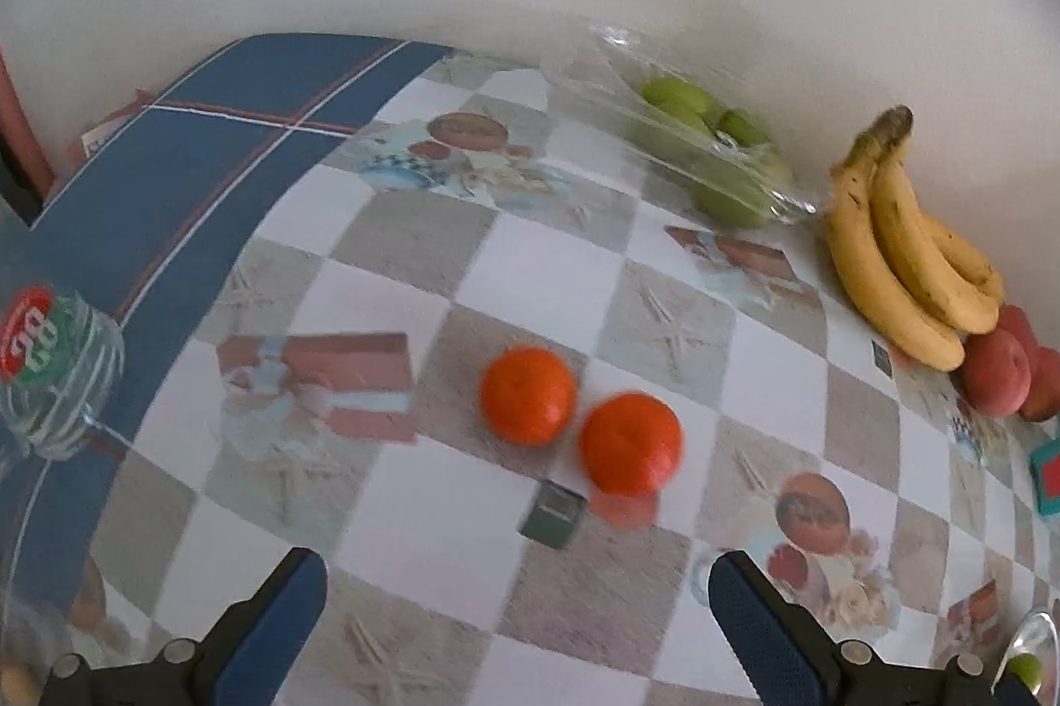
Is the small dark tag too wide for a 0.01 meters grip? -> yep
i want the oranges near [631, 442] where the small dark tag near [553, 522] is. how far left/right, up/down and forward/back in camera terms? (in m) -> left 0.026, then down 0.032, then forward 0.017
